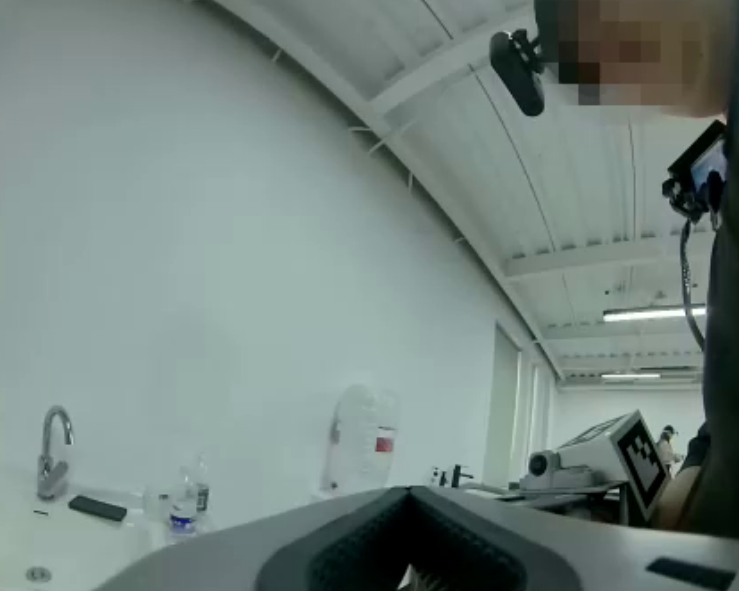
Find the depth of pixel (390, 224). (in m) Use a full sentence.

The camera is separated from pixel (390, 224) by 1.661 m.

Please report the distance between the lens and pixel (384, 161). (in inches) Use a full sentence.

Pixel (384, 161) lies at roughly 68.9 in from the camera.

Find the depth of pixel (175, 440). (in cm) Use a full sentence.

Pixel (175, 440) sits 68.3 cm from the camera.

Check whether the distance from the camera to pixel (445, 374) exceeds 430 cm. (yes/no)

No.

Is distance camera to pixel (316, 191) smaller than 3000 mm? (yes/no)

Yes.

